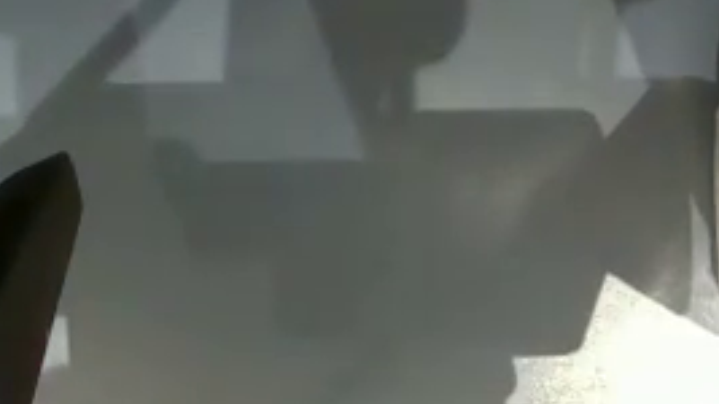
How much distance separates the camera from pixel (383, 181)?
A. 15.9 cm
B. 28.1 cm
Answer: A
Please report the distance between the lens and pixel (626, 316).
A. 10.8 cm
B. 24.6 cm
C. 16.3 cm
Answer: C
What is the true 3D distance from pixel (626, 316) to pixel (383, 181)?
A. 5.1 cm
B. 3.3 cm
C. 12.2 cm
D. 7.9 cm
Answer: A
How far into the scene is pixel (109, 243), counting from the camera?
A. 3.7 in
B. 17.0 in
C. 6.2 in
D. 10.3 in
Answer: C
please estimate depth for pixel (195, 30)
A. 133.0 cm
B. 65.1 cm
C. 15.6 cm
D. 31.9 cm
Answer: C
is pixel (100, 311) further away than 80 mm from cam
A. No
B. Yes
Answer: B
